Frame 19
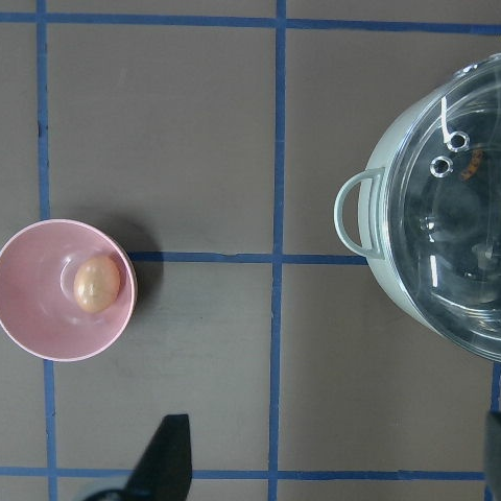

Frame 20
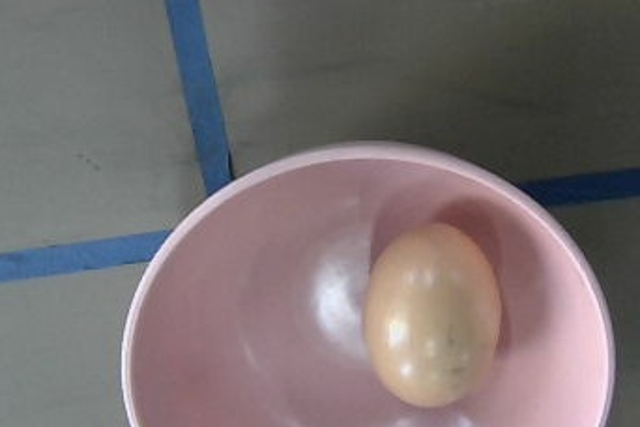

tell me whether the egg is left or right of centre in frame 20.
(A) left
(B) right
(B) right
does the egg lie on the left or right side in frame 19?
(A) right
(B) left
(B) left
